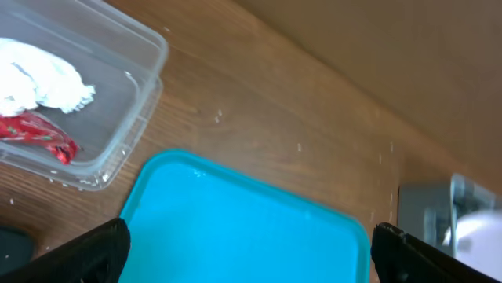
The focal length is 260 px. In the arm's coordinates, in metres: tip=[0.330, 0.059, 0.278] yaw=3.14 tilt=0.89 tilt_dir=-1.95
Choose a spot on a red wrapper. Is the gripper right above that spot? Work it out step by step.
Red wrapper: pixel (28, 129)
Going straight down, the gripper lands at: (161, 233)
Error right in the picture ≈ -0.158 m
Error up in the picture ≈ 0.107 m
Picture right, in the arm's axes = (cos(yaw), sin(yaw)) = (cos(3.14), sin(3.14)) = (-1.000, 0.002)
Picture up, in the arm's axes = (-sin(yaw), cos(yaw)) = (-0.002, -1.000)
Move = error right × picture right + error up × picture up = -0.158 × (-1.000, 0.002) + 0.107 × (-0.002, -1.000) = (0.158, -0.107) m
Target = tip + move = (0.330, 0.059) + (0.158, -0.107) = (0.488, -0.048) m
Length of the move = √(0.158² + (-0.107)²) = 0.191 m
Lined up (within 0.02 m)? 0.191 ≥ 0.02, so no
